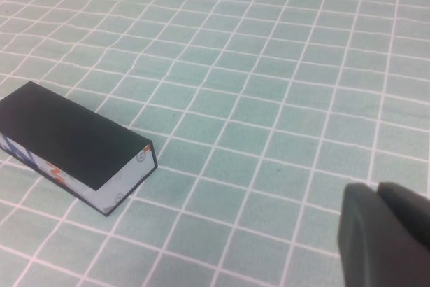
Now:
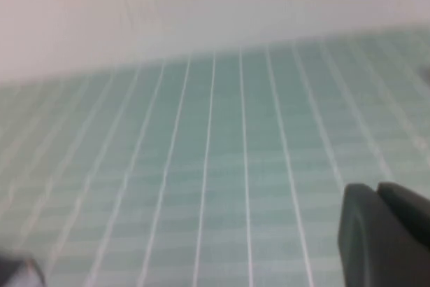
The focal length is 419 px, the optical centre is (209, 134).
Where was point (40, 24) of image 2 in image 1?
out of view
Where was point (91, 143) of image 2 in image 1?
[217, 29]
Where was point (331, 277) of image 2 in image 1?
out of view
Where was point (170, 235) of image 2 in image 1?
[285, 150]
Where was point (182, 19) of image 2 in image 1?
out of view
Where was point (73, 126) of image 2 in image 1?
[201, 5]
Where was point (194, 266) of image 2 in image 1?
[305, 190]
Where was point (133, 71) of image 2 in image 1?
out of view
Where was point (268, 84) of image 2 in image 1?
[429, 11]
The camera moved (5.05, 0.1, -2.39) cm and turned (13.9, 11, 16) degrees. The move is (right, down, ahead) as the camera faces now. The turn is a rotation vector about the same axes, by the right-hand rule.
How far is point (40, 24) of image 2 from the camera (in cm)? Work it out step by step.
Match in image 1: out of view, so can't triangulate
Depth by eye: about 76.0 cm
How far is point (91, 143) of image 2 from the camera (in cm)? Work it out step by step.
Match in image 1: (217, 29)
Lens distortion: small
With the camera's turn undone = (217, 29) rotated by (-13.9, -11, -16) degrees = (122, 144)
Shift in x = 122 - 91 = 31 px
Pixels from centre = 122 - 209 = -87 px
Depth = (focal length * move right - pixels from centre * move ahead) / shift = (419 * 5.05 - (-87) * (-2.39)) / 31 = (2115.95 - 207.93) / 31 = 1908.02 / 31 = 61.5 cm
